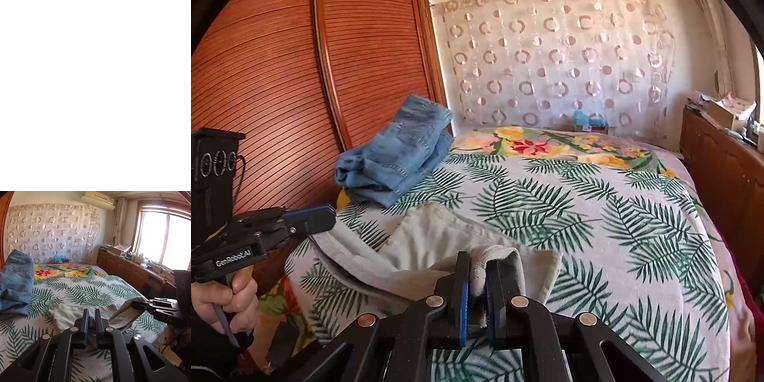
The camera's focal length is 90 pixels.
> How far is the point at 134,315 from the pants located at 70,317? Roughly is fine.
~15 cm.
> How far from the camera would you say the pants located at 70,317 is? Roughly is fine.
~21 cm.
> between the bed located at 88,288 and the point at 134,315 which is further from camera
The bed located at 88,288.
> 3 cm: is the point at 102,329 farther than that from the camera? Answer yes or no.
Yes.
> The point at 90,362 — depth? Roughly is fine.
~15 cm.
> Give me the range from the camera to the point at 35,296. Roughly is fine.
~29 cm.
